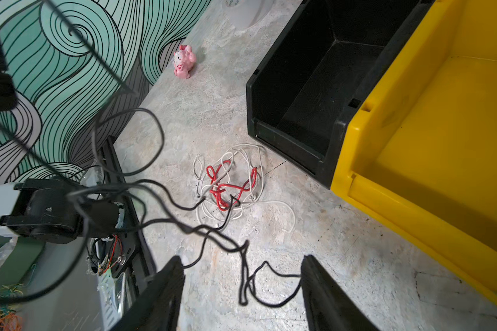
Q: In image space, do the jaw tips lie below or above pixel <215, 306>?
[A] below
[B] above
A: [B] above
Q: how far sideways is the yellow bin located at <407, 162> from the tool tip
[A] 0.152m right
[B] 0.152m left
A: [A] 0.152m right
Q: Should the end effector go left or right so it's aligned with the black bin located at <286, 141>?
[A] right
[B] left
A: [A] right
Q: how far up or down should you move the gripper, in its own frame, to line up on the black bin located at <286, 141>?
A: 0.003m up
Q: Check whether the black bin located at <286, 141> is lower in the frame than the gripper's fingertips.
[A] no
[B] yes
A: [A] no
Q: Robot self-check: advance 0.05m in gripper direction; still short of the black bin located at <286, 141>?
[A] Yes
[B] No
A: [A] Yes
